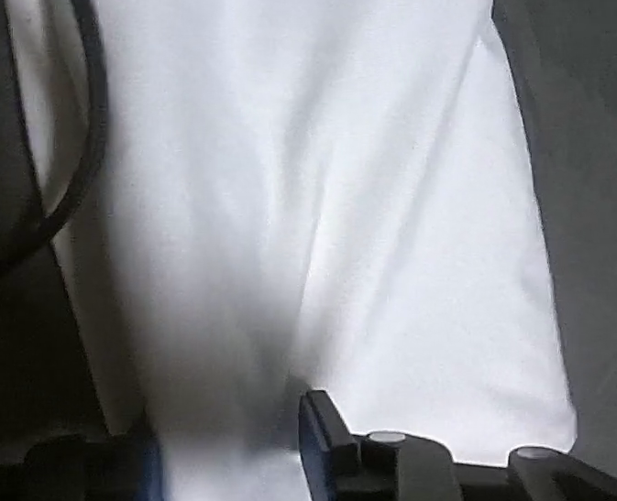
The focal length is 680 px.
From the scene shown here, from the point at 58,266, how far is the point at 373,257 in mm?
73

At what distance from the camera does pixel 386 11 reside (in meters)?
0.17

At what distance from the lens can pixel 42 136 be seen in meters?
0.14

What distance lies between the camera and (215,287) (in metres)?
0.14

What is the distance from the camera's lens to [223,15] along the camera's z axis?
153 mm

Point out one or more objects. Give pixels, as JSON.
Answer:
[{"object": "black cable", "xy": [86, 6]}]

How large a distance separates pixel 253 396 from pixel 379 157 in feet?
0.22

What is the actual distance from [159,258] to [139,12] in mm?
56

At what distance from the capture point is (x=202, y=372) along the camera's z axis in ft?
0.46

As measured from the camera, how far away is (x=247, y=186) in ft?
0.49

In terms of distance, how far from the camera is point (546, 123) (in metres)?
0.28

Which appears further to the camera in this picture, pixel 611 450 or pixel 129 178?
pixel 611 450

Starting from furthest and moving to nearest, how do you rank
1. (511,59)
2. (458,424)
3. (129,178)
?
(511,59), (458,424), (129,178)

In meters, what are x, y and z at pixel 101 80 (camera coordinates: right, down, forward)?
(-0.044, -0.037, 0.140)

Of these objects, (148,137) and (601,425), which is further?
(601,425)

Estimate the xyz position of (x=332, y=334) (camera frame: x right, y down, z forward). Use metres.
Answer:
(0.006, 0.019, 0.157)

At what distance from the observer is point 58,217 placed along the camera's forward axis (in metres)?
0.14

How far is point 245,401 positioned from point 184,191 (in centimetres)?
4.6
